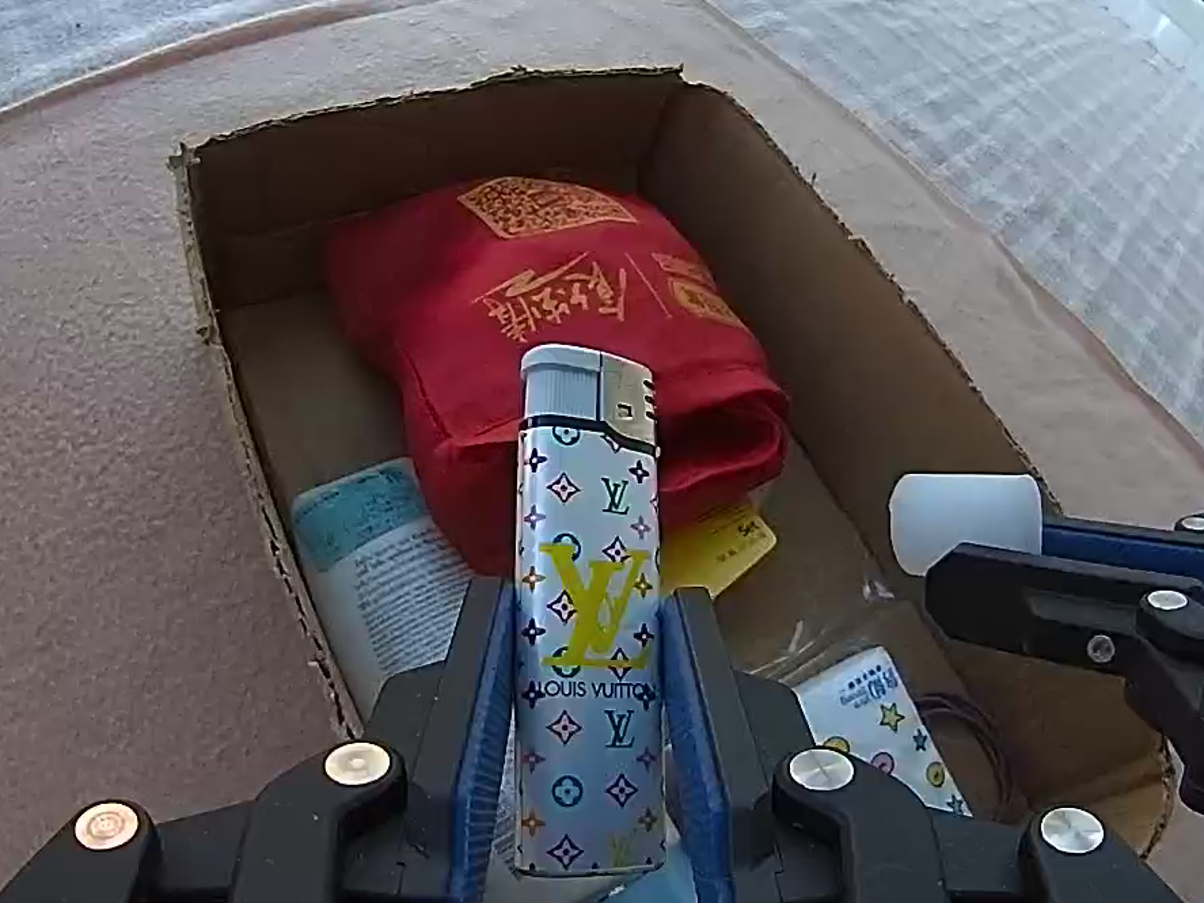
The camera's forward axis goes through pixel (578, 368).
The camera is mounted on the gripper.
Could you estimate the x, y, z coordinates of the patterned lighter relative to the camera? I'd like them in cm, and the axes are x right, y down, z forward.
(0.0, 1.0, 12.9)
